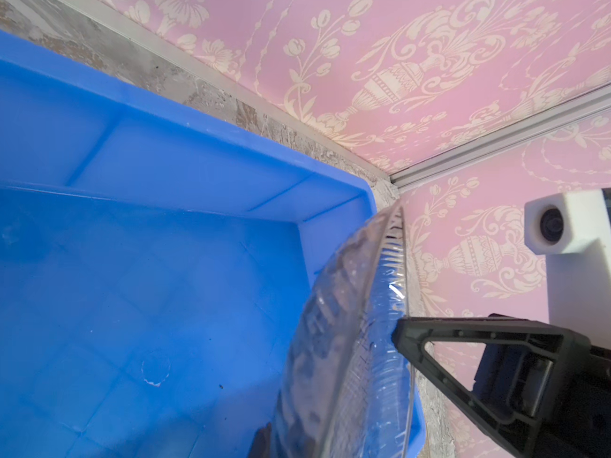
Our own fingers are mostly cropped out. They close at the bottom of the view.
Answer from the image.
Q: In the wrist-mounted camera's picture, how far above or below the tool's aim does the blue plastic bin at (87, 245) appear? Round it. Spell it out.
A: up by one centimetre
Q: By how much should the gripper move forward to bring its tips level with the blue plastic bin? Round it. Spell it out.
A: twelve centimetres
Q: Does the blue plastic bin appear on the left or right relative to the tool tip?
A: left
